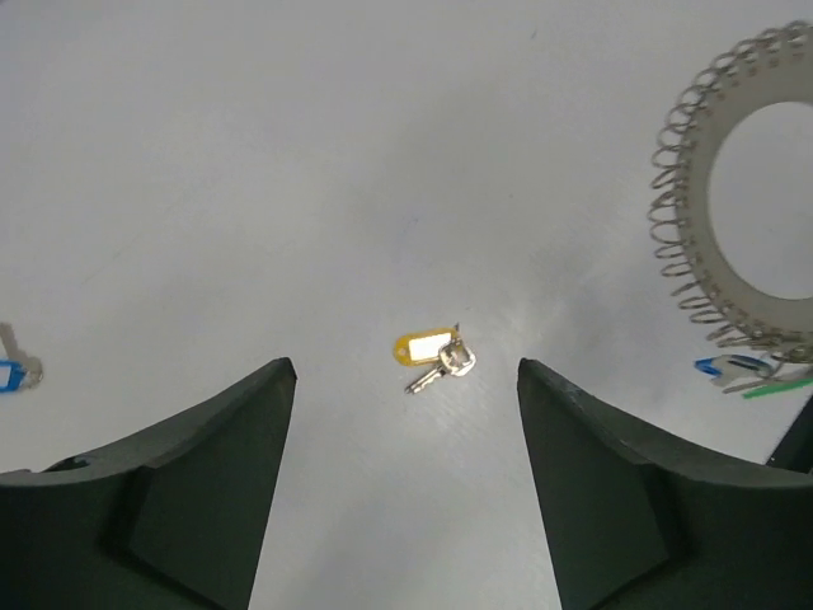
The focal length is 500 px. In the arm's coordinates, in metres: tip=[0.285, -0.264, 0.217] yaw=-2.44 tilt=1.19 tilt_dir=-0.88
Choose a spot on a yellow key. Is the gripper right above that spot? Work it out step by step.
Yellow key: pixel (416, 350)
Going straight down, the gripper lands at: (398, 427)
Error right in the image ~ 0.012 m
Error up in the image ~ 0.055 m
Image right, in the arm's axes = (cos(yaw), sin(yaw)) = (cos(-2.44), sin(-2.44)) = (-0.764, -0.645)
Image up, in the arm's axes = (-sin(yaw), cos(yaw)) = (0.645, -0.764)
Move = error right * image right + error up * image up = 0.012 * (-0.764, -0.645) + 0.055 * (0.645, -0.764) = (0.026, -0.050) m
Target = tip + move = (0.285, -0.264) + (0.026, -0.050) = (0.311, -0.314) m
Length of the move = sqrt(0.026**2 + (-0.050)**2) = 0.056 m
Lined up (within 0.02 m)? 0.056 >= 0.02, so no
